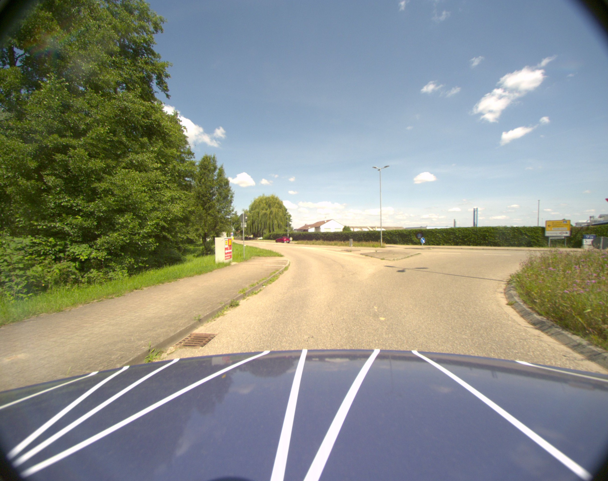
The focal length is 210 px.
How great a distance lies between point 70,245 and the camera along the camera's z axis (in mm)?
7539

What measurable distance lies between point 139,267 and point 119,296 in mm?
6283

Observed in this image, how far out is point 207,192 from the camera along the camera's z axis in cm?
2020

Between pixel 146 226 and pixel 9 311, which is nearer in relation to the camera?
pixel 9 311

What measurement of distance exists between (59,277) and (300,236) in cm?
4686

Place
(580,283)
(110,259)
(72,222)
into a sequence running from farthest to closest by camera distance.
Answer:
1. (110,259)
2. (72,222)
3. (580,283)

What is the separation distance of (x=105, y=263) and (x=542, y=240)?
37.5 m

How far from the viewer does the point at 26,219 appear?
718 centimetres

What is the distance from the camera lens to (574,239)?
22402 millimetres

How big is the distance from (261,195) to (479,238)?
6504cm

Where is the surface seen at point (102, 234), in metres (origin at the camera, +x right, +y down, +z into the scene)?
(-7.57, -0.31, 7.97)

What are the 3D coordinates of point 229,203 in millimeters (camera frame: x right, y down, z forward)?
(-7566, -3877, 21291)

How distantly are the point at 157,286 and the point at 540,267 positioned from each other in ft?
36.4

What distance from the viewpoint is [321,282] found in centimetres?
818

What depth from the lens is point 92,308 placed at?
4.78 metres

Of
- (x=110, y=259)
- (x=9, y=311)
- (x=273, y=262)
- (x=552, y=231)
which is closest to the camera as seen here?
(x=9, y=311)

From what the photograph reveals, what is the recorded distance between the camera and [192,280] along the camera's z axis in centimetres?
791

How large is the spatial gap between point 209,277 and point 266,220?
65.2 metres

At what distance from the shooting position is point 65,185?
7493 millimetres

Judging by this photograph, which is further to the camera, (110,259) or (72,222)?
(110,259)

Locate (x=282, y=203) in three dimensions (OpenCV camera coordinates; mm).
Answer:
(-8447, -14537, 77904)

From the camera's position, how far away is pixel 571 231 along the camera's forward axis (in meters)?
22.5

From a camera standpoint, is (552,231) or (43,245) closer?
(43,245)
